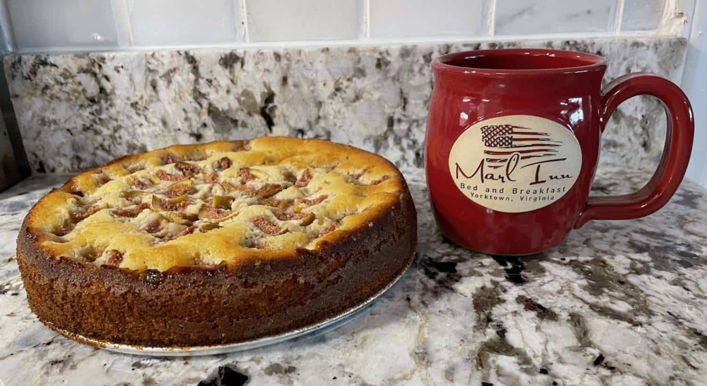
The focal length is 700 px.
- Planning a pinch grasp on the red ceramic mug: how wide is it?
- About 0.113 m across.
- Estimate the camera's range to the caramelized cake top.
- It's about 0.411 m away.
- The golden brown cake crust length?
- It's 0.188 m long.
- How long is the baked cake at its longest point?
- It's 0.209 m long.
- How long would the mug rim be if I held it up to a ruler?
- Around 0.103 m long.
